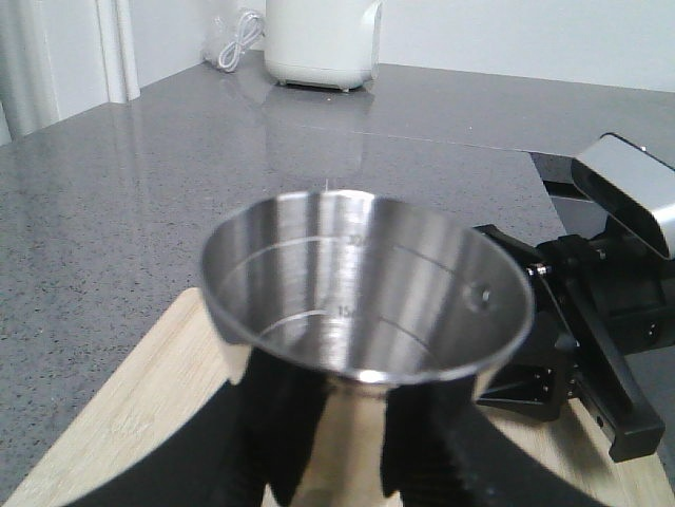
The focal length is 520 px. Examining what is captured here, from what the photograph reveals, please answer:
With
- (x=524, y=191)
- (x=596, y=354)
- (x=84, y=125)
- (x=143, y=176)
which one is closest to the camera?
(x=596, y=354)

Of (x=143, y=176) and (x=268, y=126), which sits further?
(x=268, y=126)

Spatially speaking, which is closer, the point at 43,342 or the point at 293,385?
the point at 293,385

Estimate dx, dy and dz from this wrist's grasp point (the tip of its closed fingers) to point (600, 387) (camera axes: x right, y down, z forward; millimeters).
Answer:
(115, 34, 113)

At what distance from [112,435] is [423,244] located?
203mm

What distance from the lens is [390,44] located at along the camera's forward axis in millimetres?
1230

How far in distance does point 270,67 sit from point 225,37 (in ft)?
0.58

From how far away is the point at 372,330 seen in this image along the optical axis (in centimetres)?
11.3

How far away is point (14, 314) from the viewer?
1.122 ft

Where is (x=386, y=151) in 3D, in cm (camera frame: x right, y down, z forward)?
(6.4, -10.7, 68.9)

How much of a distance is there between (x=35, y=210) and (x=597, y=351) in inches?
18.14

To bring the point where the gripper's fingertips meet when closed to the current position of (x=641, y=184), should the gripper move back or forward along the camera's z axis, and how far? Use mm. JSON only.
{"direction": "forward", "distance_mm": 101}

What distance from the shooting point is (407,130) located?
784 millimetres

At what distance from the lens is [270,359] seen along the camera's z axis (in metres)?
0.06

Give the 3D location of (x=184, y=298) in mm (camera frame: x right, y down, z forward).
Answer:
(-100, 43, 337)

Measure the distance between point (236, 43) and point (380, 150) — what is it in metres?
0.53

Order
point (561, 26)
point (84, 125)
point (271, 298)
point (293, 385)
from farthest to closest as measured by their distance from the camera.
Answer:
point (561, 26)
point (84, 125)
point (271, 298)
point (293, 385)

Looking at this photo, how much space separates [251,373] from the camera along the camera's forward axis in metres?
0.07

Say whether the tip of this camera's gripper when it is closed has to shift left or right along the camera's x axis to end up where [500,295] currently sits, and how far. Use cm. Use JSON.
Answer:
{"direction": "right", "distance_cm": 2.8}

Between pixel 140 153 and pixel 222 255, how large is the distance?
1.909 ft

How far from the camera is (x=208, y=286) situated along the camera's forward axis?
76mm

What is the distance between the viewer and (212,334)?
1.013 ft

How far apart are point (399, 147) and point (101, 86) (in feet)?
1.47

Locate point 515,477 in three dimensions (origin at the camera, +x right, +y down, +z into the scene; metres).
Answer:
(0.023, 0.032, 0.068)

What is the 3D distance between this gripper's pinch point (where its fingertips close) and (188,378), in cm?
18.3

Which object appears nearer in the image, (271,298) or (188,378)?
(271,298)

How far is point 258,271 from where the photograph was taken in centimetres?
9.6
